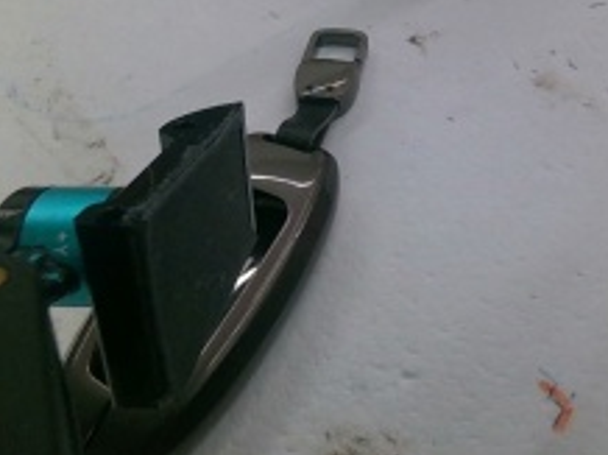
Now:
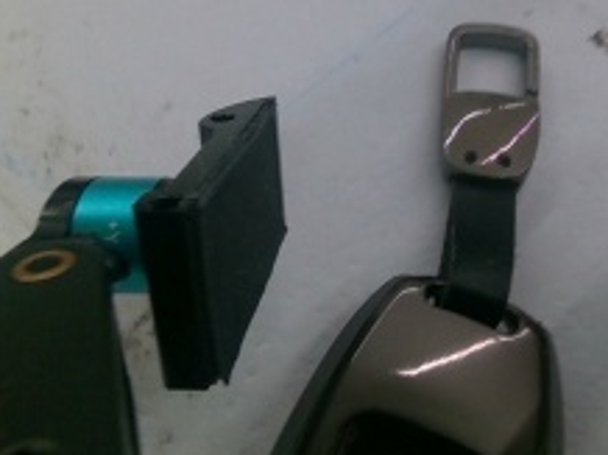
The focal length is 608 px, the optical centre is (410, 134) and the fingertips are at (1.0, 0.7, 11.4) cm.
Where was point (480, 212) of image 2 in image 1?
[310, 113]
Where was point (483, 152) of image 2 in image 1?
[317, 85]
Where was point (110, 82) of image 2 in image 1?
[94, 64]
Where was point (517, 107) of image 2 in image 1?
[345, 66]
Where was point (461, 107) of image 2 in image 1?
[310, 65]
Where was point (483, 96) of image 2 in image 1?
[326, 61]
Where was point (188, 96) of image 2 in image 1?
[144, 71]
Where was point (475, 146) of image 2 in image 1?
[313, 83]
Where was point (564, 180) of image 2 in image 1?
[375, 109]
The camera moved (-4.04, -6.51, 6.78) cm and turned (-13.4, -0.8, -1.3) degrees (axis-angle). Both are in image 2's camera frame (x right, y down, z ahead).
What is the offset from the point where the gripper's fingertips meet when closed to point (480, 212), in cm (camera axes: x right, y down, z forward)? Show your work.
Match in image 1: (310, 113)
Lens distortion: small
With the camera's turn undone = (310, 113) rotated by (13.4, 0.8, 1.3) degrees = (317, -35)
Disparity in y = -35 - 212 = -247 px
Pixels from centre = -35 - 134 = -169 px
Depth = (focal length * move down - pixels from centre * move ahead) / disparity = (608 * (-6.51) - (-169) * 6.78) / (-247) = (-3958.08 - (-1145.82)) / (-247) = -2812.26 / (-247) = 11.4 cm
Right of the camera = (x - centre x) * depth / focal length = (480 - 410) * 11.4 / 608 = 1.3 cm
Down from the camera = (y - centre y) * depth / focal length = (212 - 134) * 11.4 / 608 = 1.5 cm
From the fingertips = (right, down, depth) - fingertips = (1.3, 1.5, 11.4) - (1.0, 0.7, 11.4) = (0.3, 0.8, 0.0) cm
Between the fingers? yes
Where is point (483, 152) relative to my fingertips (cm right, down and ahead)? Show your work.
Match in image 1: (317, 85)
Lens distortion: small
With the camera's turn undone = (317, 85) rotated by (13.4, 0.8, 1.3) degrees = (324, -66)
Disparity in y = -66 - 152 = -218 px
Pixels from centre = -66 - 134 = -200 px
Depth = (focal length * move down - pixels from centre * move ahead) / disparity = (608 * (-6.51) - (-200) * 6.78) / (-218) = (-3958.08 - (-1356)) / (-218) = -2602.08 / (-218) = 11.9 cm
Right of the camera = (x - centre x) * depth / focal length = (483 - 410) * 11.9 / 608 = 1.4 cm
Down from the camera = (y - centre y) * depth / focal length = (152 - 134) * 11.9 / 608 = 0.4 cm
From the fingertips = (right, down, depth) - fingertips = (1.4, 0.4, 11.9) - (1.0, 0.7, 11.4) = (0.4, -0.3, 0.5) cm
Between the fingers? maybe
